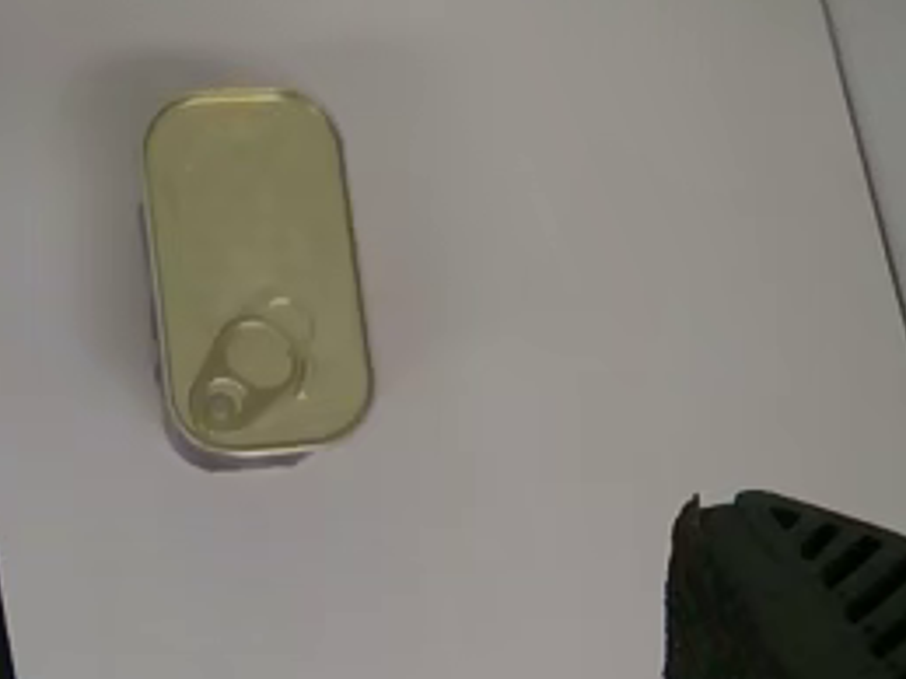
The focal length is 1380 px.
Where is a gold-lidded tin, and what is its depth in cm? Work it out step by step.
Position in the image: (246, 204)
Opposite edges: (228, 89), (277, 460)
Apparent size = sqrt((277 - 228)^2 + (460 - 89)^2) = 374 px
True size ≈ 10.2 cm
Depth = focal length * true size / apparent size = 1380 * 10.2 / 374 = 37.6 cm
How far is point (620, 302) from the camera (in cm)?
43.7
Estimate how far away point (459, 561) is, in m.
0.412
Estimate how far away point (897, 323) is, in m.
0.454
